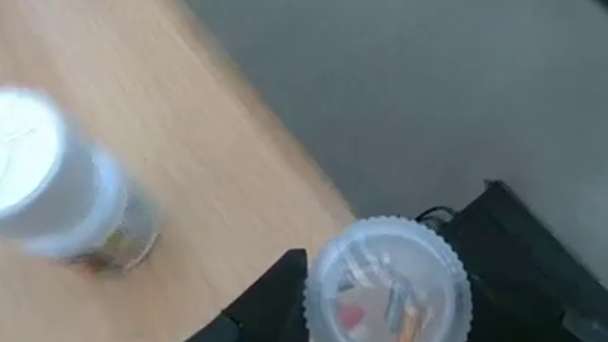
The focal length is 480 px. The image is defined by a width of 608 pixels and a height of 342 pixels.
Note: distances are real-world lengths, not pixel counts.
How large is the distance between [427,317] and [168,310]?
0.09m

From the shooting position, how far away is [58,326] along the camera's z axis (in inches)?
6.09

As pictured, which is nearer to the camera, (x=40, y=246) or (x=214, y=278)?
(x=40, y=246)

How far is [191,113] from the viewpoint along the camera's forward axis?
7.24 inches

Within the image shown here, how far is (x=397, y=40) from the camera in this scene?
110.5 cm

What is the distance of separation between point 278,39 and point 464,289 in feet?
3.54

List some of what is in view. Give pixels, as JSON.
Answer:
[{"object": "round clear-plastic bottle", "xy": [385, 301]}]

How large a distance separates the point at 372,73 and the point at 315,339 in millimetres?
1024

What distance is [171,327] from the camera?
5.96 inches

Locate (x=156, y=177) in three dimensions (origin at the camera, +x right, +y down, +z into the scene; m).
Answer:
(-0.051, 0.003, 0.174)

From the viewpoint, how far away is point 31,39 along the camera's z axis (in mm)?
203

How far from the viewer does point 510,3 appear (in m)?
1.14

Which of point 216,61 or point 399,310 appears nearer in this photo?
point 399,310

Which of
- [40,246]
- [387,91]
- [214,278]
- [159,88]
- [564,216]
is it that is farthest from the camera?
[387,91]

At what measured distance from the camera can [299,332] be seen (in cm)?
7.8

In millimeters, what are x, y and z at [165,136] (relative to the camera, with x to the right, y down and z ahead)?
(-50, -13, 181)

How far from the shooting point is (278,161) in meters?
0.17
